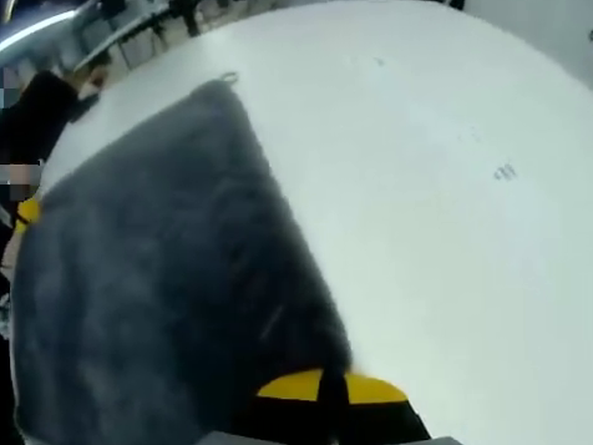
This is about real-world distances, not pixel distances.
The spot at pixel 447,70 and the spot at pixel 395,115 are 14.9 centimeters apart.
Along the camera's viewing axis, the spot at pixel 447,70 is 25.3 centimeters out.
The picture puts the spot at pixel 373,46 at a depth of 30.4 centimeters.
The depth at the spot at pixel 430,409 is 9.2 centimeters.
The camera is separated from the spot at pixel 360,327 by 12.3 centimeters.
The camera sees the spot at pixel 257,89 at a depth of 26.9 centimeters.
